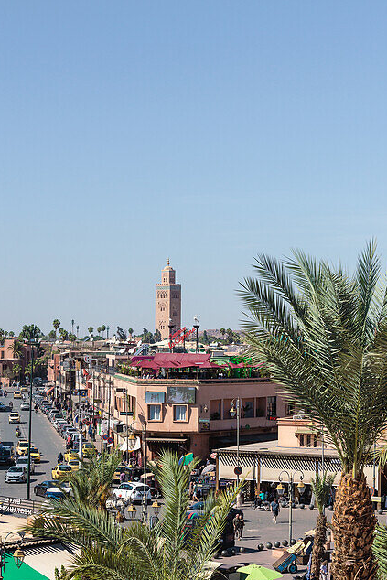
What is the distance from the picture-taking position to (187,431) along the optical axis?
68629 millimetres

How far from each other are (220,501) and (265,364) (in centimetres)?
270

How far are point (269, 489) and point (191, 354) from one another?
22682 mm

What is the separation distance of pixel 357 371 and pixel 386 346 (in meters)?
0.67

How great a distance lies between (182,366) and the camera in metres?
74.5

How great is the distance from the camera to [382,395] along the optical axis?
13.9 meters

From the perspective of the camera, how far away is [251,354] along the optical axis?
14348 millimetres

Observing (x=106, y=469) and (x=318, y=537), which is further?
(x=318, y=537)

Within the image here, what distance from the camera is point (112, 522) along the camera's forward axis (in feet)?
50.0

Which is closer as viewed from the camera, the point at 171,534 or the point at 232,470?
the point at 171,534

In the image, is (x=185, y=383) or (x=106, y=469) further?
(x=185, y=383)

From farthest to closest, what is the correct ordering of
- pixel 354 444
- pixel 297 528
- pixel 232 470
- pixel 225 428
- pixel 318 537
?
1. pixel 225 428
2. pixel 232 470
3. pixel 297 528
4. pixel 318 537
5. pixel 354 444

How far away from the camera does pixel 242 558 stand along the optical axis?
39.6 m

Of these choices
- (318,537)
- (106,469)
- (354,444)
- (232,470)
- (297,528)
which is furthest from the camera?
(232,470)

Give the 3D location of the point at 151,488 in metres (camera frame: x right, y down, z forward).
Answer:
(-2.37, 11.23, 55.49)

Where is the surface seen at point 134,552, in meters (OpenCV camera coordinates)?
(-0.87, 3.85, 14.40)

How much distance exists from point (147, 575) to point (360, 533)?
3178mm

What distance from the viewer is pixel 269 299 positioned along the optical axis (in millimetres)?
14250

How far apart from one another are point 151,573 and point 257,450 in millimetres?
45231

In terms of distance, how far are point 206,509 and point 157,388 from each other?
53827mm

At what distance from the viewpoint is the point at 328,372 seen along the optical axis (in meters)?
14.1

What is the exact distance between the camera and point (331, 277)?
46.9 ft

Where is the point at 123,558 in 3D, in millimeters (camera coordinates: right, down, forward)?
(-1013, 3916, 14300)
